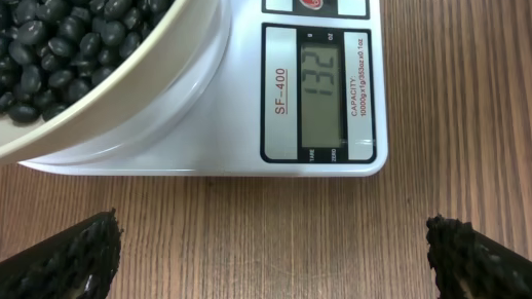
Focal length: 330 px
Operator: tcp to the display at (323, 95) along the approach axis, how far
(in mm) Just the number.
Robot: 78
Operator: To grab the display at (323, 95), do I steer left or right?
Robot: right
